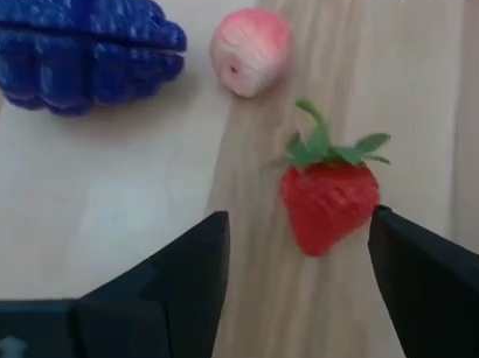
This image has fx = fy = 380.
alignment move for the strawberry near (328, 194)? Tell me briefly.
Answer:
Approximately 1.0 cm to the right and 0.7 cm up.
What's the approach-axis offset to the strawberry near (328, 194) from the fingertips? Tell me briefly.
Answer:
About 0.7 cm.
